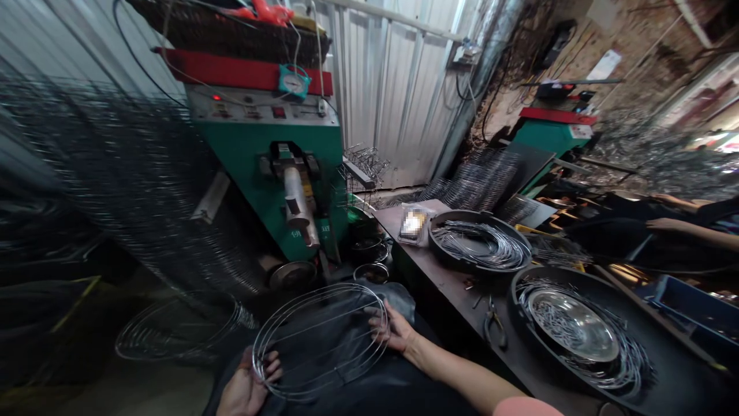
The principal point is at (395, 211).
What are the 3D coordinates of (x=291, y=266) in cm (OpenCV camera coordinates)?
(-60.3, 42.2, 106.3)

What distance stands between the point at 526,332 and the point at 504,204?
1.435 meters

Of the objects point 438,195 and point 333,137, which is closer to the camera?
point 333,137

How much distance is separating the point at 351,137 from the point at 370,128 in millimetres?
146

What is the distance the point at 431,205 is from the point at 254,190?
0.789 m

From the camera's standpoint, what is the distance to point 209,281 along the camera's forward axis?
2.316ft

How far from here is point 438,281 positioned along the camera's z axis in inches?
24.35

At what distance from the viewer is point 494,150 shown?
151.7 centimetres

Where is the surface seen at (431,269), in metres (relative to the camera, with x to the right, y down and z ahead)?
(0.129, 0.275, 0.655)

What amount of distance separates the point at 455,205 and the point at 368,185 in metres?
0.936

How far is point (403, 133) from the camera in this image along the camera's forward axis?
134.2 centimetres

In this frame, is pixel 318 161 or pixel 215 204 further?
pixel 318 161

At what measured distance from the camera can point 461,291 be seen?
1.965ft

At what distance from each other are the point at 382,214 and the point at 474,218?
0.440 m

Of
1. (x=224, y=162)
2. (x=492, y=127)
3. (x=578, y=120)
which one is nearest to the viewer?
(x=224, y=162)

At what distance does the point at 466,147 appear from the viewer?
209.7 cm

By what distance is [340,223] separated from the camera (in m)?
0.949

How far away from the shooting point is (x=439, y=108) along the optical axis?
4.252 feet

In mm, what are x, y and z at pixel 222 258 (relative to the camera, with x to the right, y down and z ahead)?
(-666, 241, 708)

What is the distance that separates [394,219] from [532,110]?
56.34 inches

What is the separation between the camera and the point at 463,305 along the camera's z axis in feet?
1.847

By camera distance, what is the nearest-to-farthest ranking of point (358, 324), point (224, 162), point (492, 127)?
point (358, 324) < point (224, 162) < point (492, 127)
